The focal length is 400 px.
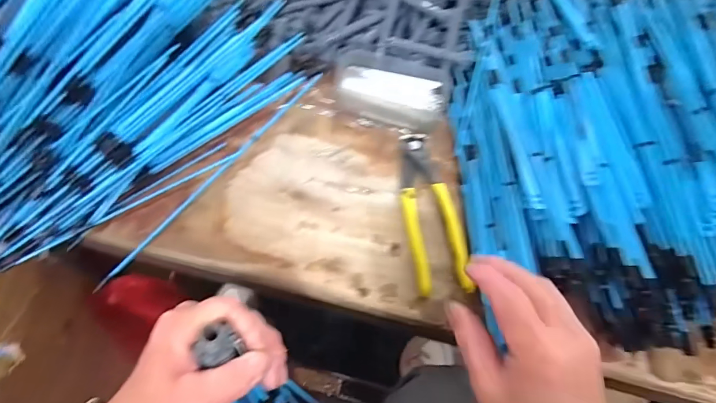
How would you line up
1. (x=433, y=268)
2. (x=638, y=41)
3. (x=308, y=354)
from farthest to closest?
(x=308, y=354), (x=638, y=41), (x=433, y=268)

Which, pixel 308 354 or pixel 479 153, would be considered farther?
pixel 308 354

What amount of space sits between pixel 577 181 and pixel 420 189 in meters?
0.14

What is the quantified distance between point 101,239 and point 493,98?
402mm

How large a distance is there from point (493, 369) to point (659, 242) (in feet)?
0.68

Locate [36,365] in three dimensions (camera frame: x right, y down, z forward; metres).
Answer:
(-0.372, 0.190, 0.435)

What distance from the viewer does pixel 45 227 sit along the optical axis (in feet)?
1.03

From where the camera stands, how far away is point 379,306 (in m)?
0.35

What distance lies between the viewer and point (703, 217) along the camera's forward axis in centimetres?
34.3

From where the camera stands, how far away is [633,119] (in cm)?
38.9

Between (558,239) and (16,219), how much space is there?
43.9 centimetres

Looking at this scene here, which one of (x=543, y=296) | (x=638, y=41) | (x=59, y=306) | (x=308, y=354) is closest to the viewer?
(x=543, y=296)

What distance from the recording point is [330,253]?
1.187ft

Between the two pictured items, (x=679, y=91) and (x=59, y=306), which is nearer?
(x=679, y=91)

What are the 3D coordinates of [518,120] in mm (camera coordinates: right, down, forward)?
(158, -81, 410)

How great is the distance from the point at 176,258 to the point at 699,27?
516 mm

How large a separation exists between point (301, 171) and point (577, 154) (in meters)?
0.25

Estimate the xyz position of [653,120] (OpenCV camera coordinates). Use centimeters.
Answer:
(26.3, -7.3, 37.9)

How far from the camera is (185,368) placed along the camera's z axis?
0.23 metres

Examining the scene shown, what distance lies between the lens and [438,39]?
1.552 ft

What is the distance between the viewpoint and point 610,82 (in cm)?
40.9

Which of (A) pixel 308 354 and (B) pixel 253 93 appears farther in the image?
(A) pixel 308 354

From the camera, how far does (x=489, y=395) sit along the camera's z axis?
0.24 m
